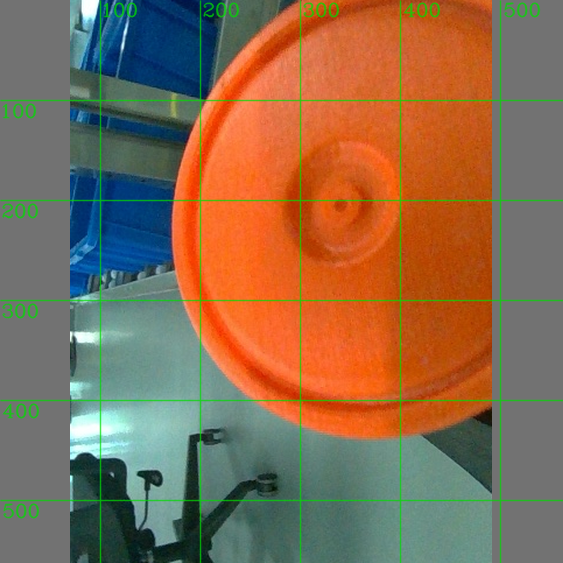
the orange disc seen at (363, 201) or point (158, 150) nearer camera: orange disc seen at (363, 201)
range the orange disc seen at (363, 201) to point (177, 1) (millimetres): 983
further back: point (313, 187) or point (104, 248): point (104, 248)
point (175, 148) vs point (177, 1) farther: point (177, 1)
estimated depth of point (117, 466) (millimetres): 1244
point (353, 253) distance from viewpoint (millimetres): 72
